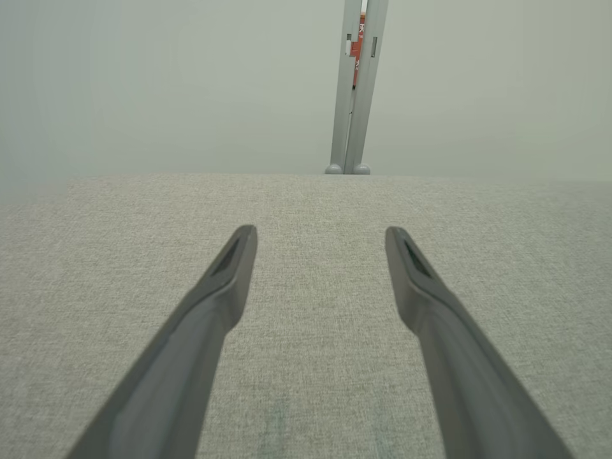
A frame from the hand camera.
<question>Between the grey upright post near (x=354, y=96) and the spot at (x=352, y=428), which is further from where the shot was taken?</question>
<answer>That would be the grey upright post near (x=354, y=96).</answer>
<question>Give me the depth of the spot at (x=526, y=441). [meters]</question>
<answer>Roughly 0.049 meters.</answer>
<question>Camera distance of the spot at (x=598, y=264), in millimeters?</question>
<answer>249 millimeters from the camera.</answer>
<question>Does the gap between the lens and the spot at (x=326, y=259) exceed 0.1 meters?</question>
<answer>yes</answer>
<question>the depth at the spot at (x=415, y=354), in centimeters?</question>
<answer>Maybe 17.9 centimeters.</answer>
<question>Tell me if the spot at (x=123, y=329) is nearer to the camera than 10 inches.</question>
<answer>yes</answer>
